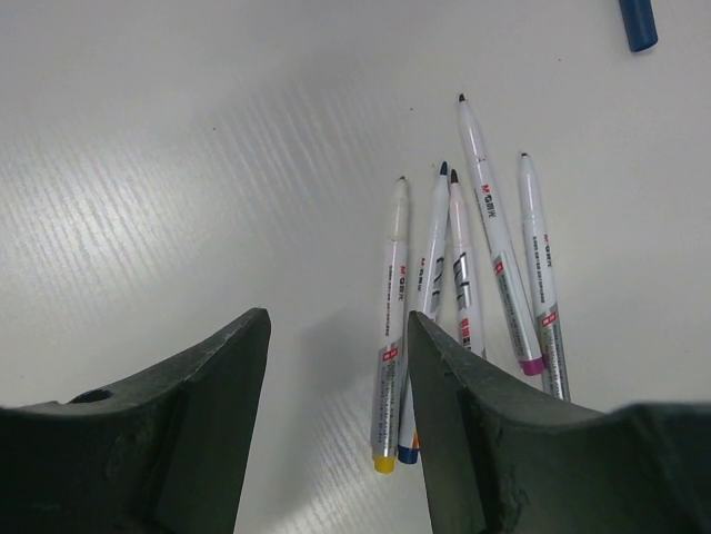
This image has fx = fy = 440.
Is the blue cap near 642,30 most distant from the left or right edge of the photo? Answer: left
If a vertical crop line were drawn between the yellow cap near 383,464 and the blue cap near 642,30, which side, right or left, should you keep to retain the blue cap near 642,30? Answer: right
